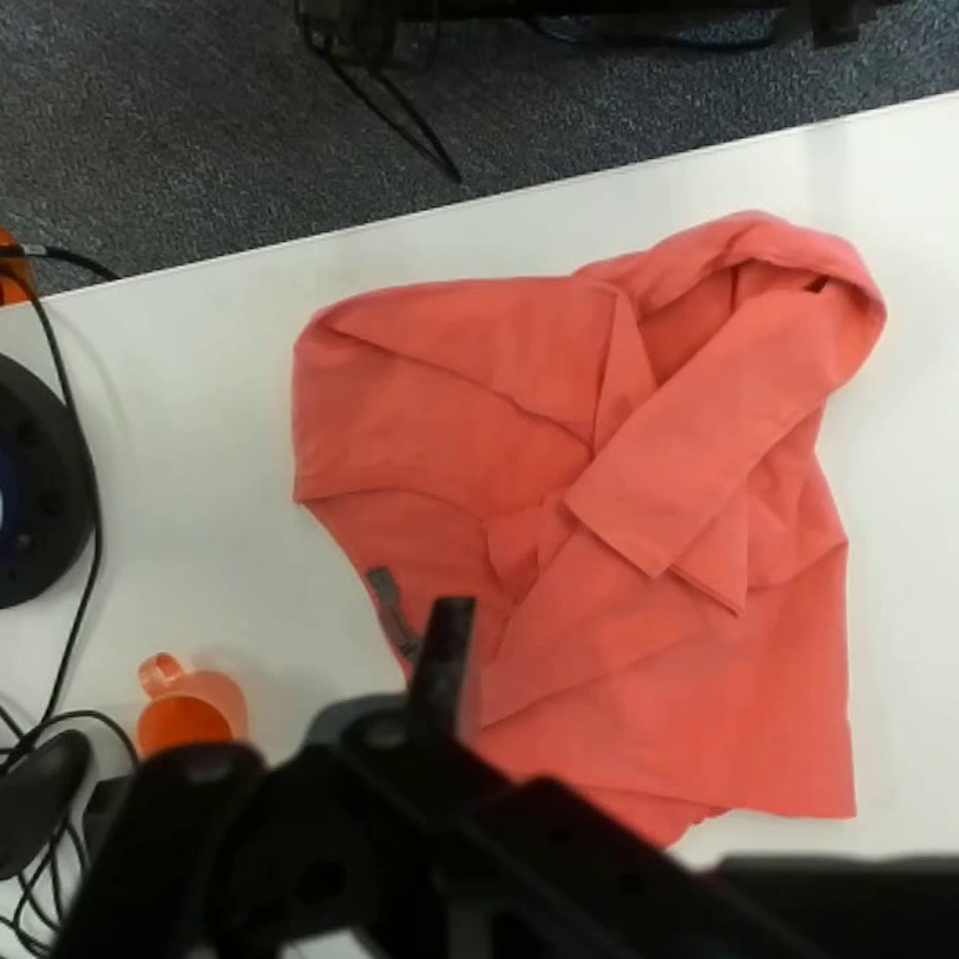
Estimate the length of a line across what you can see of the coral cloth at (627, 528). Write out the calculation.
Actual span: about 29.1 cm
Endpoints: (328, 528), (842, 528)
Apparent span = 842 - 328 = 514 px
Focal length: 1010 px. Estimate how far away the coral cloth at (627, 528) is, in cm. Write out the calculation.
Distance from the camera = focal length * actual span / apparent span = 1010 * 29.1 / 514 = 57.2 cm
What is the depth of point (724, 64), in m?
1.24
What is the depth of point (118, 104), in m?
1.25
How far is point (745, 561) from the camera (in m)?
0.53
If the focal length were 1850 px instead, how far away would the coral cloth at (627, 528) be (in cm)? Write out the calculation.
Distance from the camera = focal length * actual span / apparent span = 1850 * 29.1 / 514 = 104.7 cm
